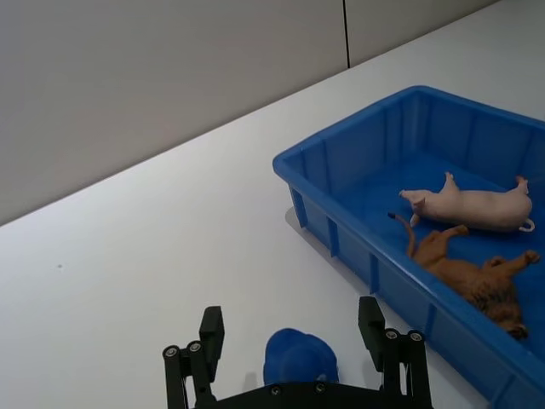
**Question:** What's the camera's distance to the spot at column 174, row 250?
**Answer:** 31.6 cm

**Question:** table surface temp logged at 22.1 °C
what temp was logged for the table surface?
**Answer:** 22.1 °C

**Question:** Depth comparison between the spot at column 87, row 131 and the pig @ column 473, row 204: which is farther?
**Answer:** The spot at column 87, row 131

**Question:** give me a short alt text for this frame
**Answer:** A robot gripper over a white table, with a blue bin holding two toy animals lying down.

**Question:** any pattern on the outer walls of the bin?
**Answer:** Yes, the outside has vertical ribs along it.

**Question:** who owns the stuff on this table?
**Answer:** can't tell from the photo

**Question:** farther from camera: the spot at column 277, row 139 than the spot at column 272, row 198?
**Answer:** Yes

